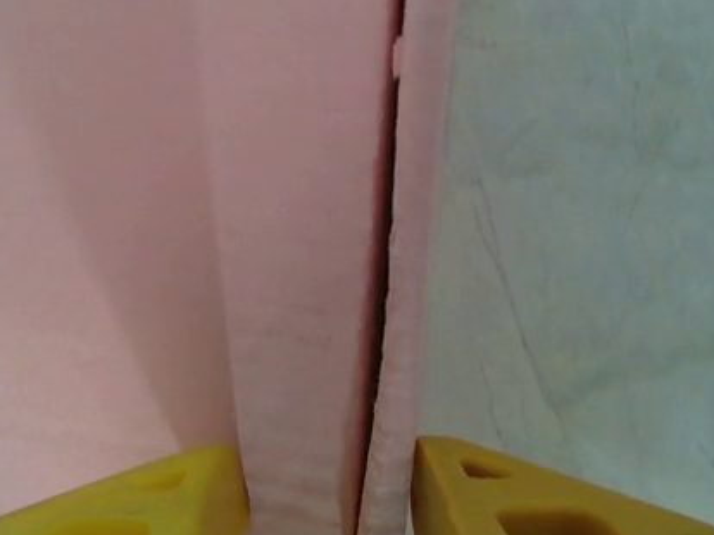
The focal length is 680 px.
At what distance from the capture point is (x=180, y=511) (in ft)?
0.23

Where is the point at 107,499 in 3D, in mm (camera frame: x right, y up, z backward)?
(-27, -25, -74)

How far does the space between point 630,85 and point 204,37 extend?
7.2 cm

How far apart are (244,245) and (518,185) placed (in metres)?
0.06

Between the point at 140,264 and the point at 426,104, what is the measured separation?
0.139 ft

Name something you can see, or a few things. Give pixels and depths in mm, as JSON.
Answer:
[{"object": "paper box", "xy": [25, 149], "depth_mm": 89}]

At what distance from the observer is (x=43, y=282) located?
0.09m

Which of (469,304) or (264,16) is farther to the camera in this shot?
(469,304)

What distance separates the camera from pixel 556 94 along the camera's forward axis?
4.57 inches

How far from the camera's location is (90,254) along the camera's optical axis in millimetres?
90

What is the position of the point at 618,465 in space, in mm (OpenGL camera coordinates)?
(45, -34, -122)

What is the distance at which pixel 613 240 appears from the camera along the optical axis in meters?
0.12

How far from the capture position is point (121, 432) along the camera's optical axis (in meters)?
0.09

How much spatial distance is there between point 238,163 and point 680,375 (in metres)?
0.08

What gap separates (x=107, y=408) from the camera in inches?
3.67

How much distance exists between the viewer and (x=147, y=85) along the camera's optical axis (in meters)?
0.08

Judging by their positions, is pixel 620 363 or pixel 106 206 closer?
pixel 106 206
